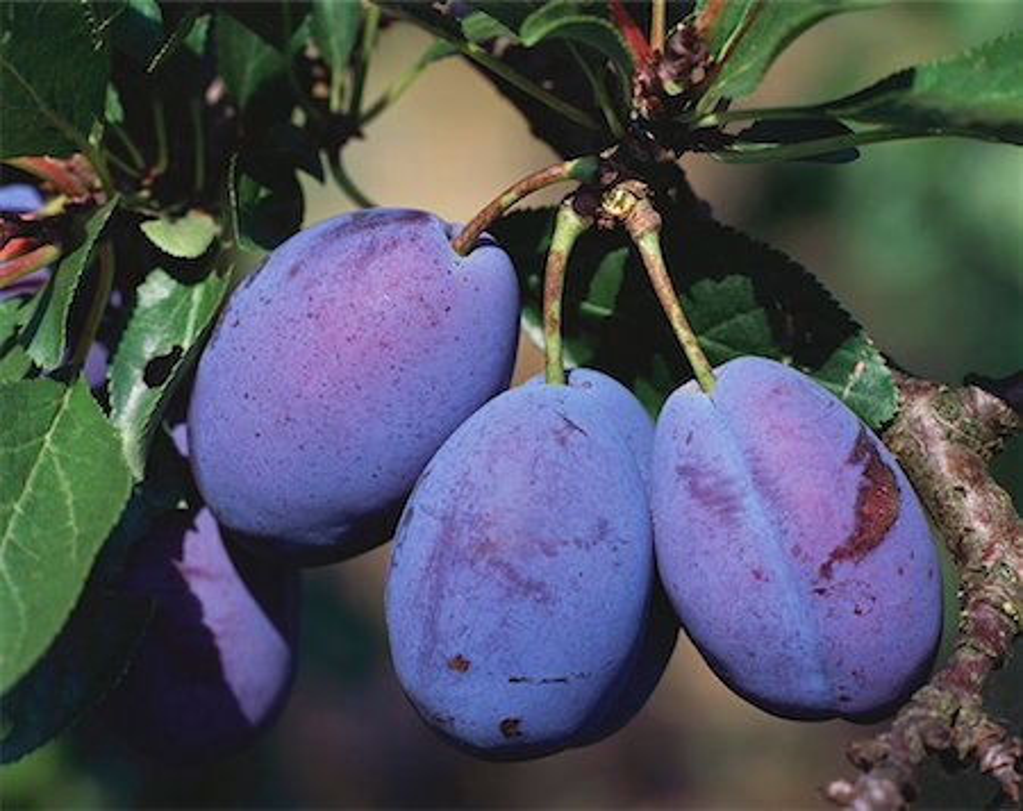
[request] Tell me how wide the plum with brown blemish located at (524,578) is. Give it in centimeters. Roughly is fine. Just the number.
[reply] 3
[request] From the camera, how far is the plum with brown blemish located at (524,578), in centimeters? Roughly is fine. Just the number.
[reply] 29
[request] Tell me the distance between the leaf located at (710,298) and the plum cluster located at (512,516). Give it in centimeters. Roughly is fine. Just the number.
[reply] 5
[request] Could you tell me how long the plum cluster is in the real world, in centimeters? Roughly is fine. Just the number.
[reply] 10
